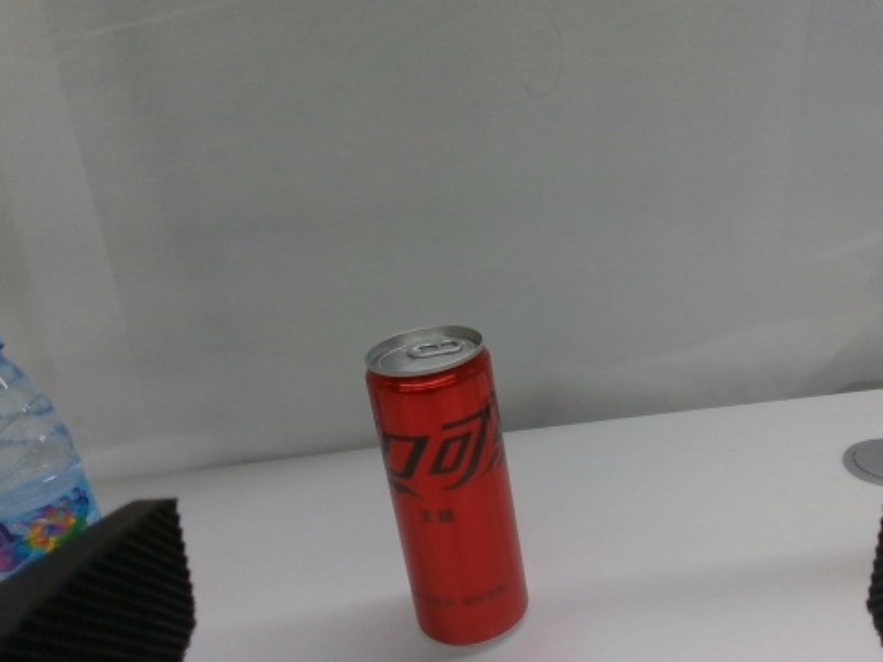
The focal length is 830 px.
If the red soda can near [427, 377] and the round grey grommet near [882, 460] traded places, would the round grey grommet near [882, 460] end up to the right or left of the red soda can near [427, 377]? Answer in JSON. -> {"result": "left"}
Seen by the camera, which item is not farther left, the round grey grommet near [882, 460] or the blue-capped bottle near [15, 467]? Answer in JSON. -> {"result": "the round grey grommet"}
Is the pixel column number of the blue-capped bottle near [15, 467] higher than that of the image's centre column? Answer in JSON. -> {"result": "no"}
